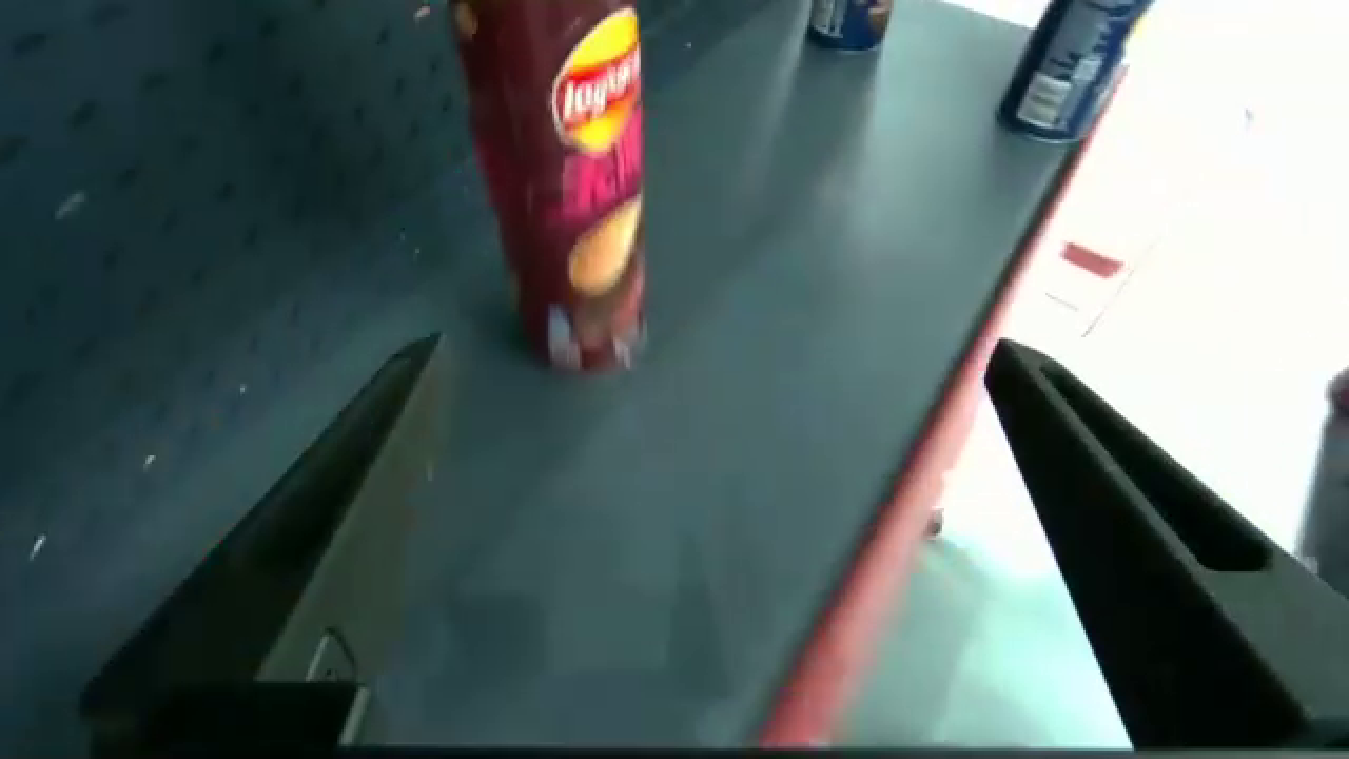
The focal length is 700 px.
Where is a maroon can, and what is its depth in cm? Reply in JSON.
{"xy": [551, 51], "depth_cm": 22.2}
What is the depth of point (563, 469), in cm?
33.8
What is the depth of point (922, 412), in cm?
35.3
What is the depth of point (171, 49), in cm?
25.2
